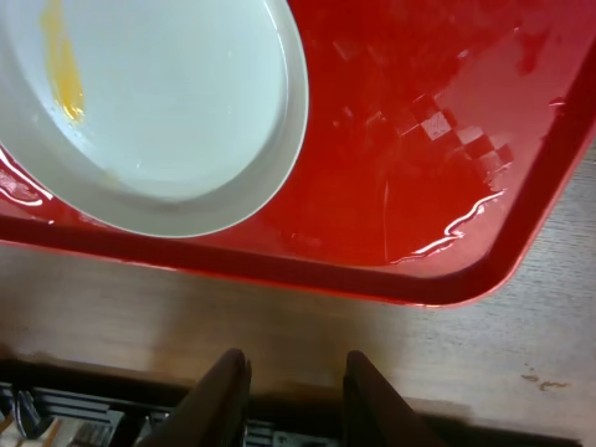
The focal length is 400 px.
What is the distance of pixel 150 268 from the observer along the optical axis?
31.3 centimetres

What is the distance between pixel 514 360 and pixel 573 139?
0.20 metres

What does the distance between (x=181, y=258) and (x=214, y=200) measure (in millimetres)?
57

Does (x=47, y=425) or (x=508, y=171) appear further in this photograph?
(x=47, y=425)

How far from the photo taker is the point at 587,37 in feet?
0.61

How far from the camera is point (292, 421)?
1.306ft

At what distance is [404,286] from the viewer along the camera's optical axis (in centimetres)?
28.3

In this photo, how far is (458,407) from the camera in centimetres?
37.2

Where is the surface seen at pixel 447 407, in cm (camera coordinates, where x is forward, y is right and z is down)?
(37.4, 13.8, 17.1)

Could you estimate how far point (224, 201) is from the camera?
10.13 inches

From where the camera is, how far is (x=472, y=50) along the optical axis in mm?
197

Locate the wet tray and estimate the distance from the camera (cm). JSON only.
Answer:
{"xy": [420, 186], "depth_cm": 24.3}

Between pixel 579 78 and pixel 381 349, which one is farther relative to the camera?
pixel 381 349

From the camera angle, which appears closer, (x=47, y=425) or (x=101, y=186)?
(x=101, y=186)

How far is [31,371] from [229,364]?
452 mm

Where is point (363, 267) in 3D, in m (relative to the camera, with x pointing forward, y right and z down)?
(0.285, 0.046, 0.031)

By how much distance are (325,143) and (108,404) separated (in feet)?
1.17

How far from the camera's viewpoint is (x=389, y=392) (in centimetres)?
7.2

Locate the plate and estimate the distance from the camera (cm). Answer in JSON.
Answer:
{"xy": [135, 99], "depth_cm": 22.9}
